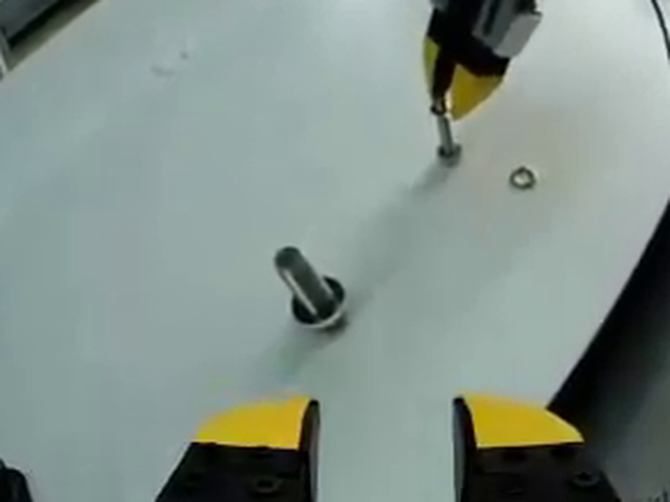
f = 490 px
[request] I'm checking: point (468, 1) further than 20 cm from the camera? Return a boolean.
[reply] true
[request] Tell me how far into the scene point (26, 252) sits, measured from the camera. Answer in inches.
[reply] 18.6 in
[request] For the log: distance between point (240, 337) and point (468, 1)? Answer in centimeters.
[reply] 27.0 cm
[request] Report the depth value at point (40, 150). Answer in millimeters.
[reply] 599 mm
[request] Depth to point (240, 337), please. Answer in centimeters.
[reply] 33.2 cm
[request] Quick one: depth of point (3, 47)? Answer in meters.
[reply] 3.878 m
